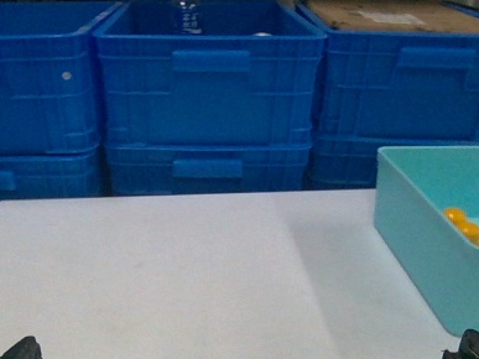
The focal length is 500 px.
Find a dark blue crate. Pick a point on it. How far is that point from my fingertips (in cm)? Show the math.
Where the fingertips would meet: at (248, 342), depth ~ 10.0 cm
Dark blue crate: at (389, 84), depth ~ 74.6 cm
Forward = object depth - fingertip depth = 74.6 - 10.0 = 64.6 cm
Right of the fingertips ~ 26.8 cm
Down from the fingertips ~ -24.0 cm
Straight-line distance = sqrt(forward**2 + right**2 + down**2) = sqrt(64.6**2 + 26.8**2 + (-24.0)**2) = 73.9 cm
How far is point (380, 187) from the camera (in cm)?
60.9
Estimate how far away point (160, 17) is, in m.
1.031
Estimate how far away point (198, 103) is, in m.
0.722
